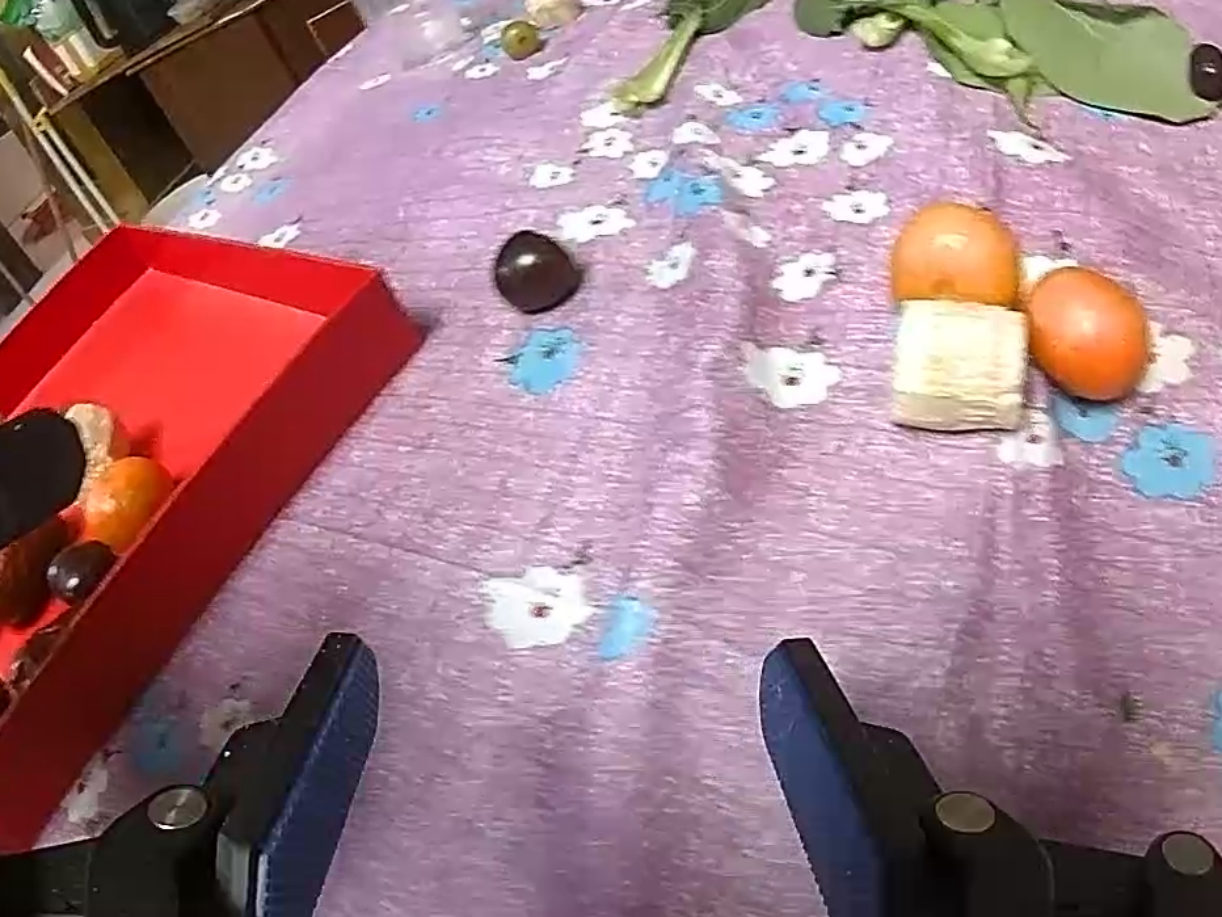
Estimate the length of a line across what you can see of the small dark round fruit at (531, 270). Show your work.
True size ~ 2.8 cm
Opposite edges: (504, 243), (563, 302)
Size in the image = sqrt((563 - 504)**2 + (302 - 243)**2) = 83 px
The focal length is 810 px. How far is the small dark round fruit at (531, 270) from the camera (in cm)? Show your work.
Distance from the camera = focal length * true size / size in the image = 810 * 2.8 / 83 = 27.3 cm
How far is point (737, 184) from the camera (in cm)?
27.0
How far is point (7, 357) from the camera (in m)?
0.35
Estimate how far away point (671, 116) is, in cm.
32.2
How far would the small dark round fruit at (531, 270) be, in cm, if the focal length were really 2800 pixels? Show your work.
Distance from the camera = focal length * true size / size in the image = 2800 * 2.8 / 83 = 94.5 cm
